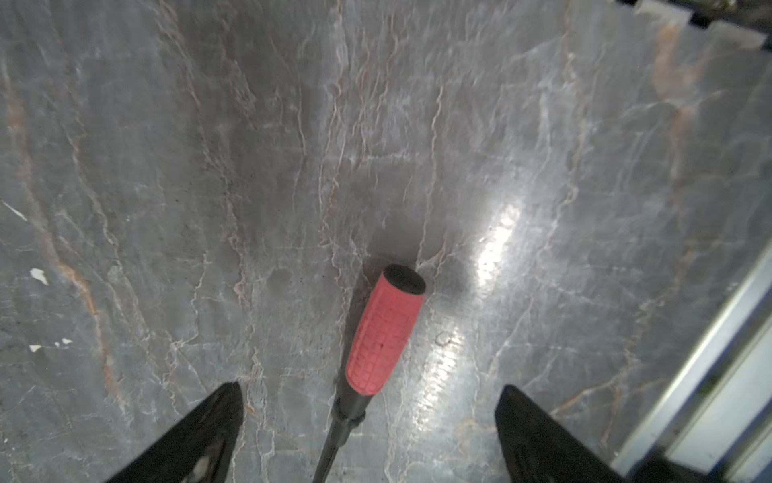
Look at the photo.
**Question:** From the fingertips, how far forward (along the gripper axis) is the screwdriver at x=392, y=307, in centimetres?
**Answer:** 2.4 centimeters.

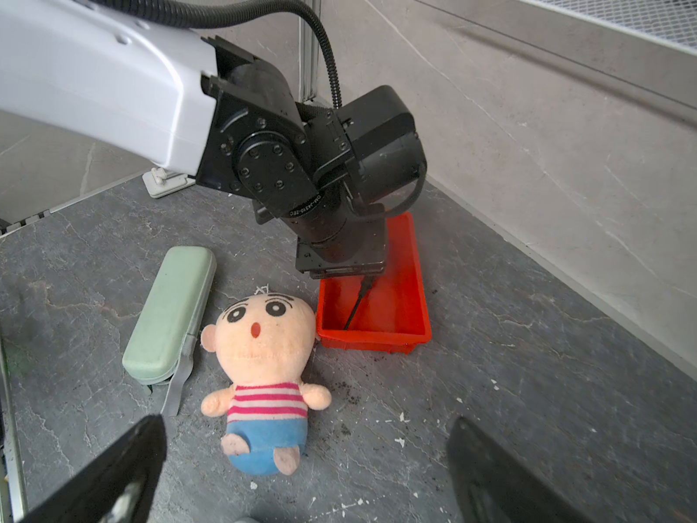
**Question:** From the fingertips, how far forward (along the gripper axis) is the glossy red bin at x=384, y=314?
a. 27.5 centimeters b. 60.1 centimeters
**Answer:** a.

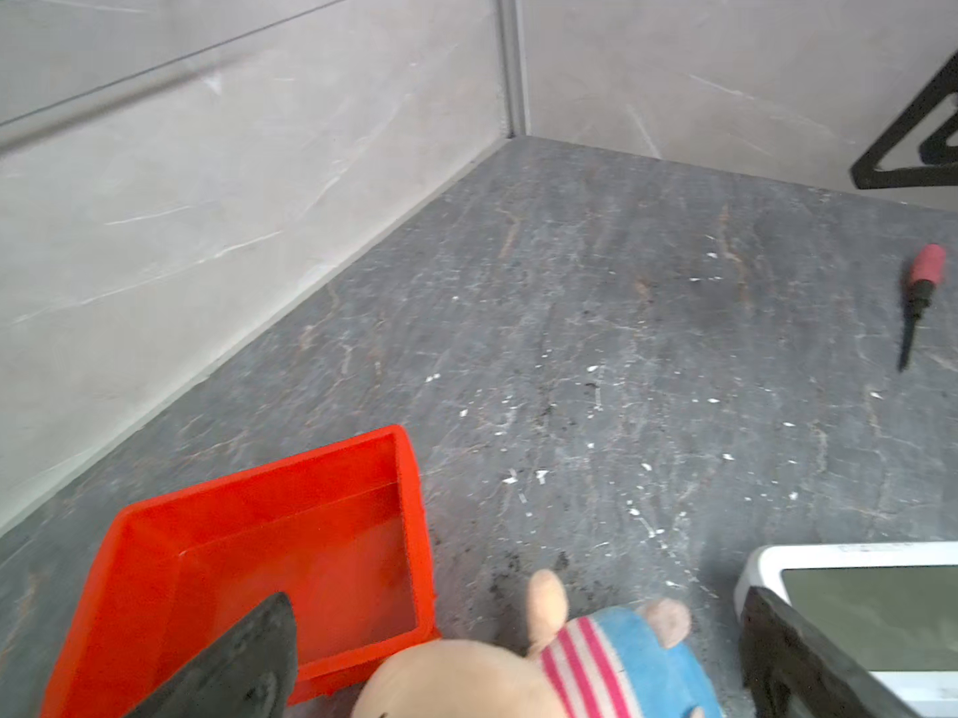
**Question:** From the fingertips, how far forward (along the gripper axis) is the plush doll at x=601, y=713?
a. 4.9 centimeters b. 9.9 centimeters
**Answer:** a.

